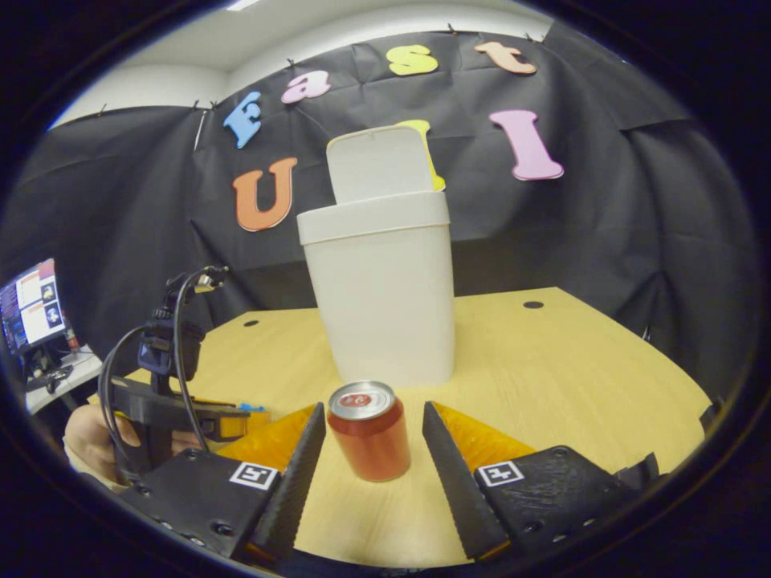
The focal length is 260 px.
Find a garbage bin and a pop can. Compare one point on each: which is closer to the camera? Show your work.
Garbage bin: at (384, 293), depth ≈ 32.4 cm
Pop can: at (369, 430), depth ≈ 16.6 cm
Compare the depths: 16.6 < 32.4
Closer: pop can
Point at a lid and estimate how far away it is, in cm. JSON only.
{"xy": [378, 164], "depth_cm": 42.8}
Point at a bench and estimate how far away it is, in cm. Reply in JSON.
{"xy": [581, 377], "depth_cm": 26.4}
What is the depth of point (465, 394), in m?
0.321
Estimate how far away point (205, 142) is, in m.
0.832
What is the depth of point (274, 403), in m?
0.351
